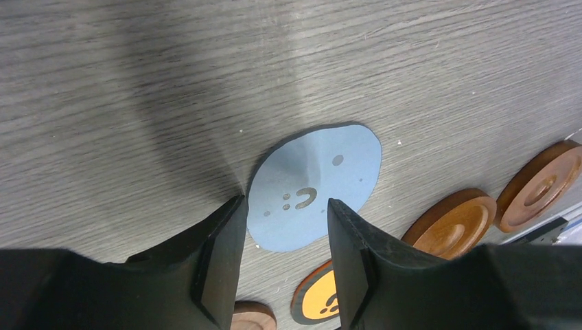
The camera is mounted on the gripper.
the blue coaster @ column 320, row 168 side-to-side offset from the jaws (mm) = right: 19
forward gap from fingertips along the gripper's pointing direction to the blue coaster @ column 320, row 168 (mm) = 18
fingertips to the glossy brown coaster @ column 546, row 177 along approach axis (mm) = 89
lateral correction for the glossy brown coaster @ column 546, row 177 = right
